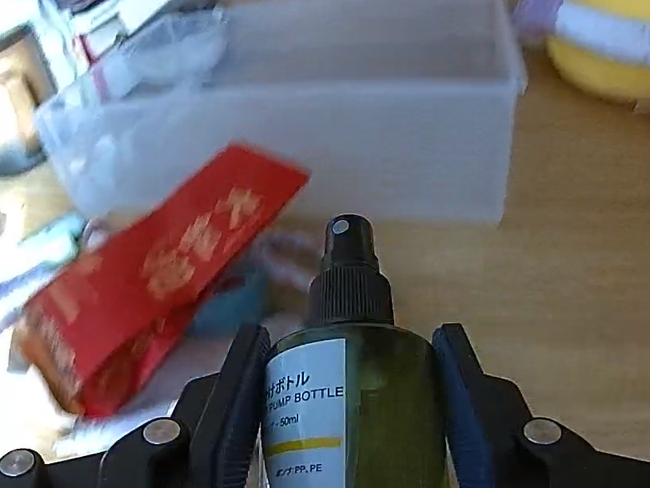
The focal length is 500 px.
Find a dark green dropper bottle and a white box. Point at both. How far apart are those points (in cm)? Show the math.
Dark green dropper bottle: pixel (353, 485), depth ≈ 7.8 cm
White box: pixel (393, 91), depth ≈ 19.1 cm
Gap in the image plane ≈ 9.8 cm
Depth gap = 19.1 − 7.8 = 11.3 cm
Total distance = √(gap in the image plane² + depth gap²) = √(9.8² + 11.3²) = 15.0 cm
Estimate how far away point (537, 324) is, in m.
0.18
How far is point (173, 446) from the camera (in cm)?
7.2
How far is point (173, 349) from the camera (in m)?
0.18
